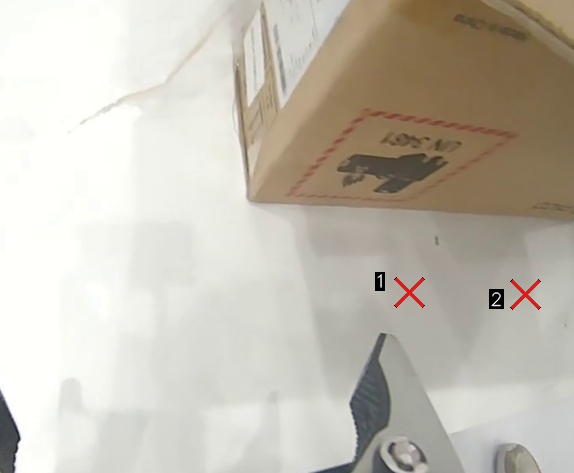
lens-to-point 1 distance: 32.5 centimetres
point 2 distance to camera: 36.9 centimetres
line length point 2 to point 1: 10.9 centimetres
